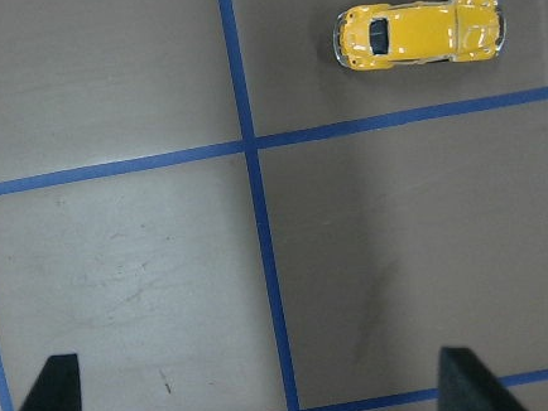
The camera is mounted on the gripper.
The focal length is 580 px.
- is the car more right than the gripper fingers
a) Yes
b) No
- a)
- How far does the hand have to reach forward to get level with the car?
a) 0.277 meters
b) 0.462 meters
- a)
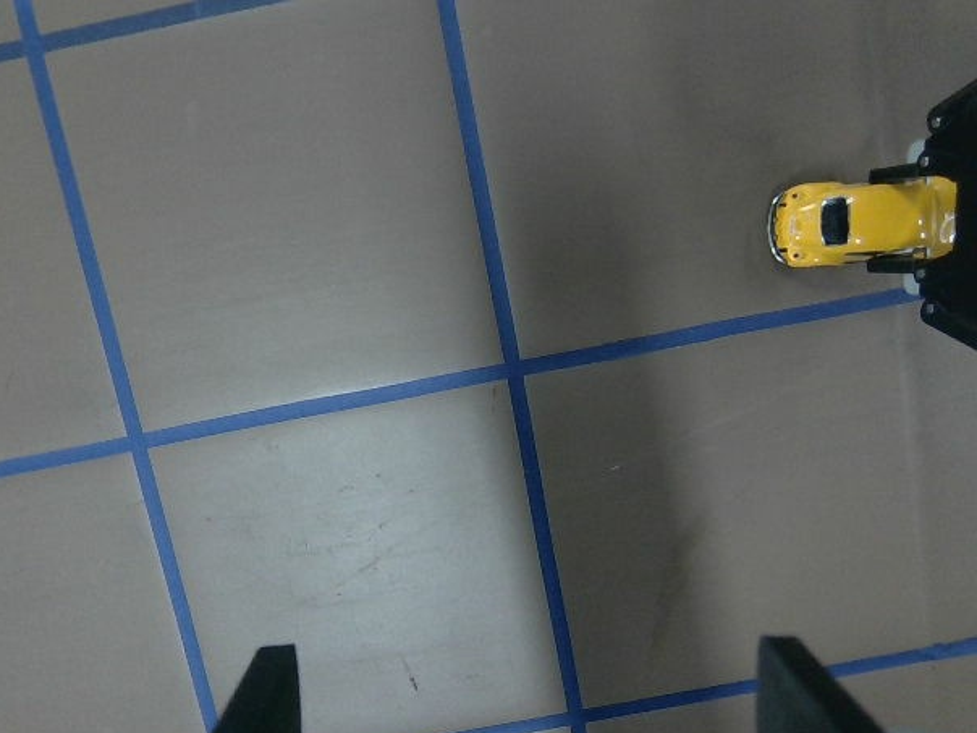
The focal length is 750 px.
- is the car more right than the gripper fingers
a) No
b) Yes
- b)
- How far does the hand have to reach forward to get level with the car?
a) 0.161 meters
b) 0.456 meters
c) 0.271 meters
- c)
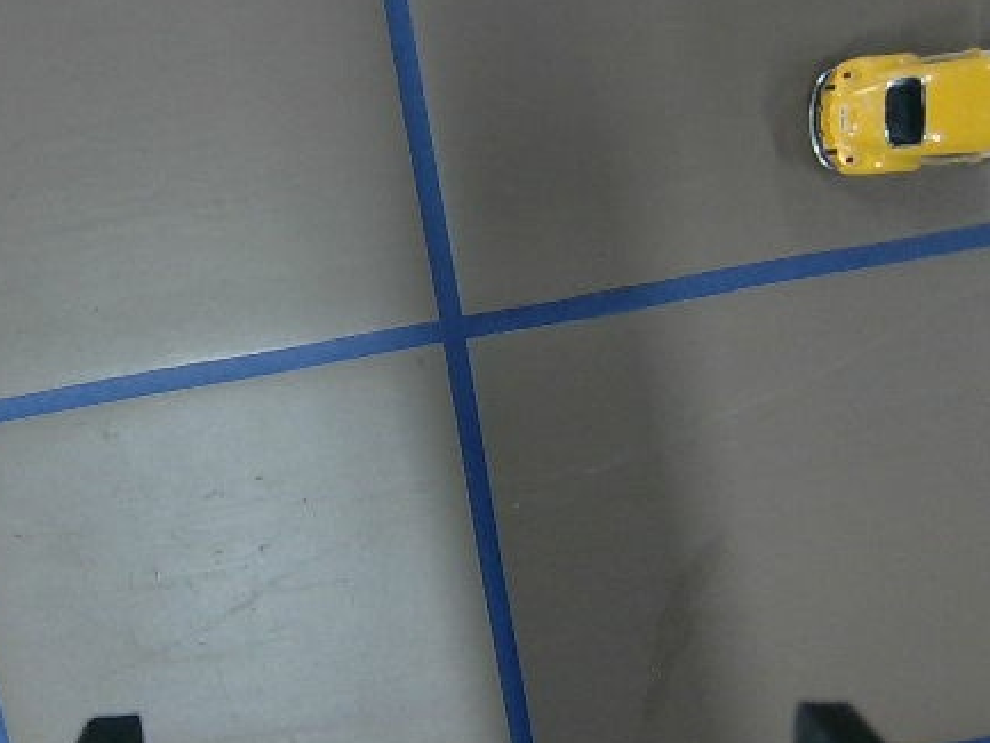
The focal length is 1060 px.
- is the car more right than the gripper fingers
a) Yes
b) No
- a)
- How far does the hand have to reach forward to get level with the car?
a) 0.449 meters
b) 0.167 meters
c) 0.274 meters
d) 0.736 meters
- c)
